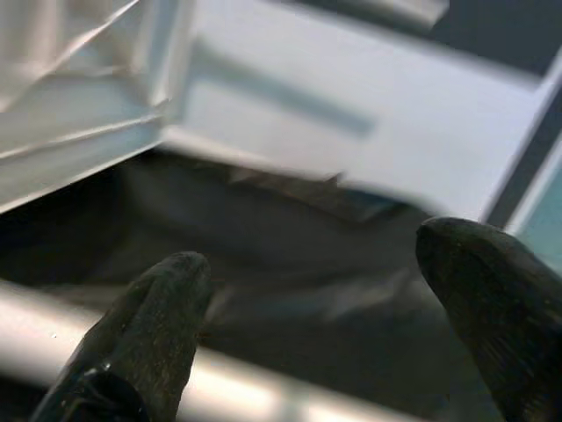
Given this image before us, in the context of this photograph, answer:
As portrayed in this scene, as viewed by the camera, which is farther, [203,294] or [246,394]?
[246,394]

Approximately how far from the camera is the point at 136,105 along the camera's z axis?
19.34 inches

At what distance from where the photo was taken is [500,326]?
68 mm

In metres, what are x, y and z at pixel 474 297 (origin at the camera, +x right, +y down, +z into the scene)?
(0.041, 0.019, 0.076)

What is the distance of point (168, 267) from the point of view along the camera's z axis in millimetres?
84

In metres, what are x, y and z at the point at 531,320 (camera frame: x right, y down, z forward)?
(0.042, 0.019, 0.061)

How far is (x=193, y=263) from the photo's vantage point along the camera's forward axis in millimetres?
91

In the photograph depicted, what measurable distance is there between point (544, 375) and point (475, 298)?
0.060 feet

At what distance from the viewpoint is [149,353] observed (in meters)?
0.065

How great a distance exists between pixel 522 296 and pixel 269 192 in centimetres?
51.9

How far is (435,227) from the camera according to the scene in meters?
0.093

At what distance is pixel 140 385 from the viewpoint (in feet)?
0.200

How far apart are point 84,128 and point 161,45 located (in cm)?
18.5

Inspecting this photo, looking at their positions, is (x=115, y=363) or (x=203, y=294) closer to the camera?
(x=115, y=363)

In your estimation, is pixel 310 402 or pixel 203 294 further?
pixel 310 402

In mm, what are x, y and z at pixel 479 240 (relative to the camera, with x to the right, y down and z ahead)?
(44, 7, 79)

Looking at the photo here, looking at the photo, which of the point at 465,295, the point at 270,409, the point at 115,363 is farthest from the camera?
the point at 270,409

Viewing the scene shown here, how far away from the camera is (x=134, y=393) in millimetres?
60

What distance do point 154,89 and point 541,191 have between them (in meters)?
0.808

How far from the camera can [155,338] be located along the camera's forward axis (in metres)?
0.067

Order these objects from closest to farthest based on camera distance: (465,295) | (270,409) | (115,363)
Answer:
1. (115,363)
2. (465,295)
3. (270,409)

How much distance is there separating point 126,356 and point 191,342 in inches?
1.04

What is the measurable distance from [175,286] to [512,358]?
6.7 cm
